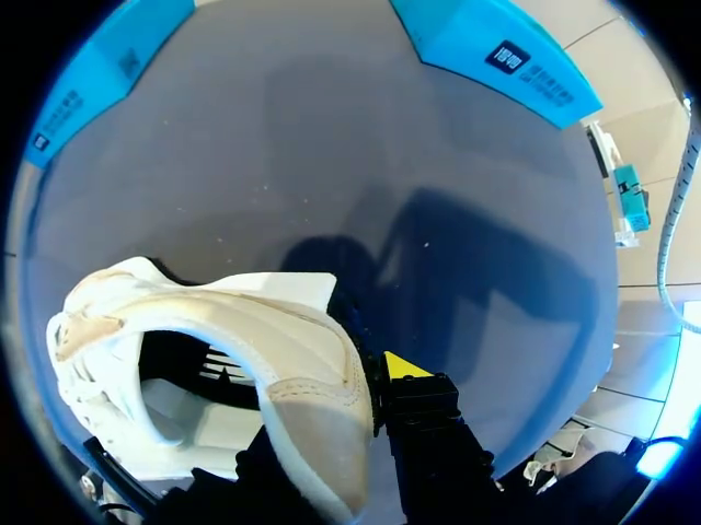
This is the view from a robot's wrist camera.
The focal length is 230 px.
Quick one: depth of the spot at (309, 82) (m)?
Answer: 0.167 m
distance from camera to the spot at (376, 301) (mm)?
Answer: 175 mm
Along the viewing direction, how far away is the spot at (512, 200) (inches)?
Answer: 8.7 in
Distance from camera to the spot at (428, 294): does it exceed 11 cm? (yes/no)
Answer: Yes
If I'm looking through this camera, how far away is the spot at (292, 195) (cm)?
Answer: 16.2 cm
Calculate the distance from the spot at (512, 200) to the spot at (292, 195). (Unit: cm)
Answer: 23.3 cm
